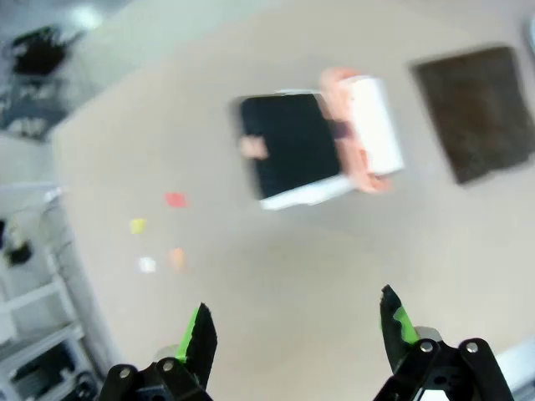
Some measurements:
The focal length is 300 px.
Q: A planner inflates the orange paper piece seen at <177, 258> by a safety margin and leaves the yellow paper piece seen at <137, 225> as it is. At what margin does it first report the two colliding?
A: 2 inches
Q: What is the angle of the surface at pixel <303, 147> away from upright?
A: 45 degrees
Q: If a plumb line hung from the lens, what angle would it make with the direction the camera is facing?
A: 12 degrees
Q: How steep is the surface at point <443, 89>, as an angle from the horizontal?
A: 3 degrees
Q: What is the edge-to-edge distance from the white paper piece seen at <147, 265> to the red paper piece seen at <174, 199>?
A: 3 inches
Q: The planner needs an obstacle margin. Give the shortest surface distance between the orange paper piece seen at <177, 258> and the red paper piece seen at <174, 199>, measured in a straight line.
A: 2 inches
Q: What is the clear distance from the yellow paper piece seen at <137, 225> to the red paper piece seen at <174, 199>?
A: 2 inches
